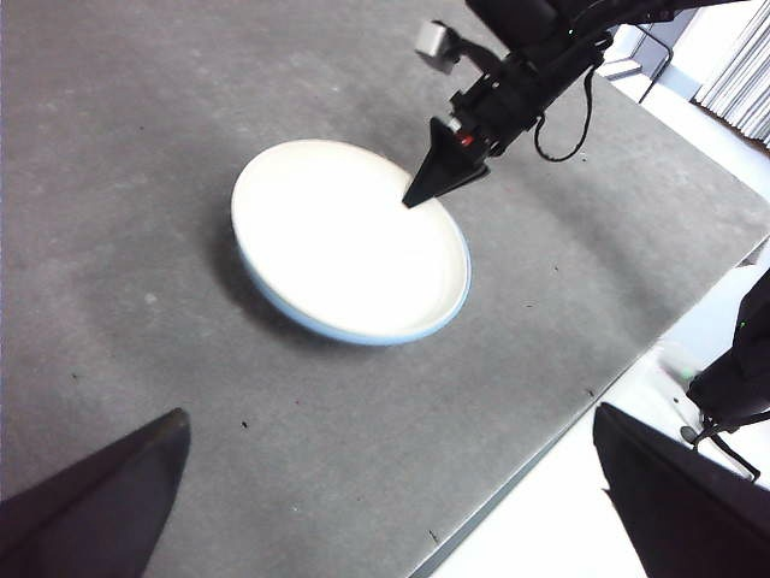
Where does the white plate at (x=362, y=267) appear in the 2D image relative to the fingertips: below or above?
above

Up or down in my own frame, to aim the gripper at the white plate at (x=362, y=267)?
down

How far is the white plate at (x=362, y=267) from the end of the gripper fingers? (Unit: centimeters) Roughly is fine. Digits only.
37

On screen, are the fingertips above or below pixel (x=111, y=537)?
above

